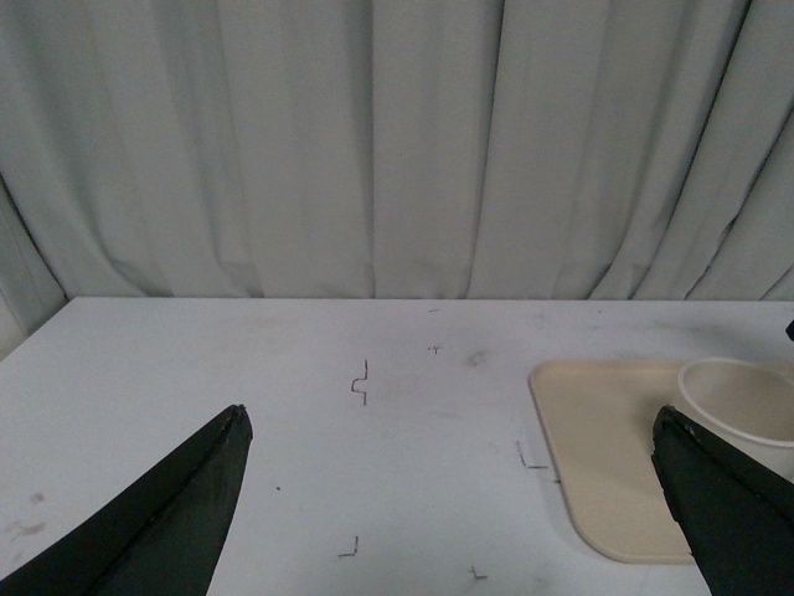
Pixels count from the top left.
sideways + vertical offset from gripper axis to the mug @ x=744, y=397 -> right: 26.3 cm, then down: 18.4 cm
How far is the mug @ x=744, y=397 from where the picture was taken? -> approx. 38.2 cm
